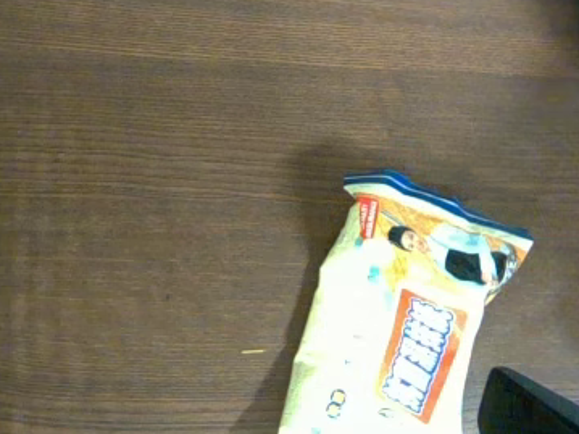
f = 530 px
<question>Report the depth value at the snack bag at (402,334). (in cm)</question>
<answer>36 centimeters</answer>
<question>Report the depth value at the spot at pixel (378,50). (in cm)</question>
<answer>41 centimeters</answer>
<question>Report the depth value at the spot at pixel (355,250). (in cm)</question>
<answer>36 centimeters</answer>
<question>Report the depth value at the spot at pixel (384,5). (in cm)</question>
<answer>42 centimeters</answer>
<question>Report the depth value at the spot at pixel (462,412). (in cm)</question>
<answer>40 centimeters</answer>
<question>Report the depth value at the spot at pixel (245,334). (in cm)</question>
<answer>37 centimeters</answer>
